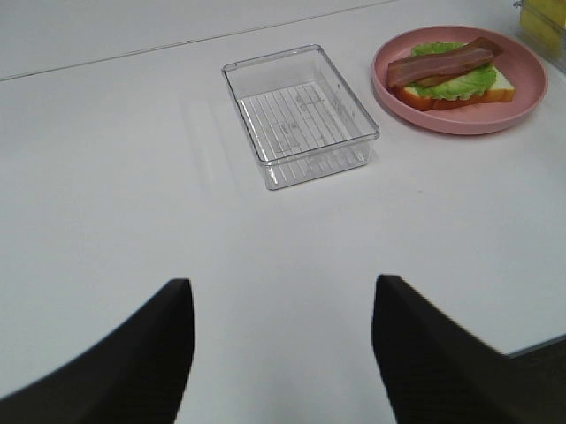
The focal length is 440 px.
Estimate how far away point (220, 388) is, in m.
0.342
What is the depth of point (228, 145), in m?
0.530
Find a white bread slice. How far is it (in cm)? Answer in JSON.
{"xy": [501, 92], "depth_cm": 53.5}
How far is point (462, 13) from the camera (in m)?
0.701
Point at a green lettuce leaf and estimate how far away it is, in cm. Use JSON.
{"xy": [478, 79], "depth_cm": 54.0}
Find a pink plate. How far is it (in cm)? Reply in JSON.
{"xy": [522, 66], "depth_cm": 56.7}
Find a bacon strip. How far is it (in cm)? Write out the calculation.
Location: (462, 59)
Edges: (388, 79), (500, 48)
Apparent size = √((500 − 388)² + (79 − 48)²) = 116 px
Real size ≈ 14.7 cm
Distance from the camera = focal length × real size ÷ apparent size = 440 × 14.7 ÷ 116 = 55.8 cm
